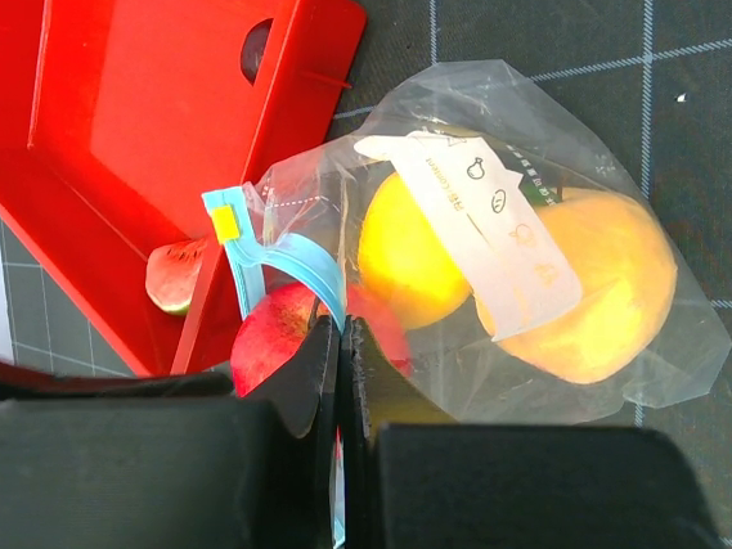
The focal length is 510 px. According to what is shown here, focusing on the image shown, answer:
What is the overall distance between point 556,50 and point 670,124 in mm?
63

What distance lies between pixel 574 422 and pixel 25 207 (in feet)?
1.61

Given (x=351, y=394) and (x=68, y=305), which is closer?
(x=351, y=394)

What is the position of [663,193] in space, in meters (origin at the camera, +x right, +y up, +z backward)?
(0.133, 0.036, -0.227)

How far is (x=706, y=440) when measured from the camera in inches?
9.04

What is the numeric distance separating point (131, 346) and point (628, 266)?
32.0 cm

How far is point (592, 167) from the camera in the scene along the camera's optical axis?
226 millimetres

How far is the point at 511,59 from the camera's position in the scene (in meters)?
0.26

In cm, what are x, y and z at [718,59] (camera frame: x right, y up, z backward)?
(14.6, 8.9, -21.0)

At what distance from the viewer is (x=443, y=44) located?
0.904 ft

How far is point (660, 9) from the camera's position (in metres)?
0.22

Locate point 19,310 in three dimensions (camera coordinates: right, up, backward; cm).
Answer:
(-45.5, -4.7, -64.3)

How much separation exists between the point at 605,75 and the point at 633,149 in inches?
1.47

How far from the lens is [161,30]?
406mm

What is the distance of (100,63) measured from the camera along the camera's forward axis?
18.23 inches

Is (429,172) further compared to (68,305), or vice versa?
(68,305)

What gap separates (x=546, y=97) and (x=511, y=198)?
0.10 metres

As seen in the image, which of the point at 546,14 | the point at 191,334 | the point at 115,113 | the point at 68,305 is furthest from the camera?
the point at 68,305

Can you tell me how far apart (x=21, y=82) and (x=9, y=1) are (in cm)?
7.9

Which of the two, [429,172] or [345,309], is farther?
[429,172]

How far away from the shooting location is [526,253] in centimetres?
17.1

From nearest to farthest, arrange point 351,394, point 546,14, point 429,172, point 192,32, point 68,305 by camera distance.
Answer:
point 351,394
point 429,172
point 546,14
point 192,32
point 68,305

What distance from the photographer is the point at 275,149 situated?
0.28 metres
